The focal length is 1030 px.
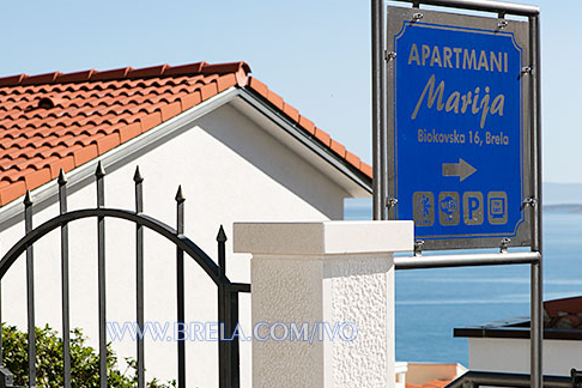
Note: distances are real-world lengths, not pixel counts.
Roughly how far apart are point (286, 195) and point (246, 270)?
4.18ft

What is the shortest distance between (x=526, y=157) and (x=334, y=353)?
1.13 meters

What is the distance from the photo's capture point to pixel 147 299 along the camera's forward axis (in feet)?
38.0

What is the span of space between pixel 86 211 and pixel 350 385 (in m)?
1.30

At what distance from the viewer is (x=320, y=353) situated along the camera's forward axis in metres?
2.80

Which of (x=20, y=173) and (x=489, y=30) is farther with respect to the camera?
(x=20, y=173)

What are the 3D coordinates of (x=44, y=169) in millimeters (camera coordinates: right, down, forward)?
(-2535, -254, 10512)

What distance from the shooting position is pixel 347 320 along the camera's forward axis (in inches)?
114

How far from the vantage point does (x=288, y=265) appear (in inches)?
114

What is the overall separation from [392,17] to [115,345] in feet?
28.6

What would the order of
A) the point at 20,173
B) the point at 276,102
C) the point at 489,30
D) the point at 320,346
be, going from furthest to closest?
the point at 276,102
the point at 20,173
the point at 489,30
the point at 320,346

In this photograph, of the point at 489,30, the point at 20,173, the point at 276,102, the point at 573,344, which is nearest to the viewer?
the point at 489,30

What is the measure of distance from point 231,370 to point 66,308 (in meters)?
0.83

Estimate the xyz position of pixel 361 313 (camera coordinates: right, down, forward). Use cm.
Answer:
(20, 34, 293)

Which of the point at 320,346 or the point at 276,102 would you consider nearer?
the point at 320,346

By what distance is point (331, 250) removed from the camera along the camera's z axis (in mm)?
2817

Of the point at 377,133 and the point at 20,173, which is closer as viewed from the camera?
the point at 377,133

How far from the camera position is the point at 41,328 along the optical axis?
31.8 ft

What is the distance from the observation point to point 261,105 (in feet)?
42.9

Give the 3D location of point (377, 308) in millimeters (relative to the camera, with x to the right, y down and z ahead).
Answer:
(252, 332, 2974)

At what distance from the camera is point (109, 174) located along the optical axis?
37.0ft

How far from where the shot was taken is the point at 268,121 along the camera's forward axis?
1334 centimetres

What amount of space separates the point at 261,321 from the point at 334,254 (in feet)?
1.05
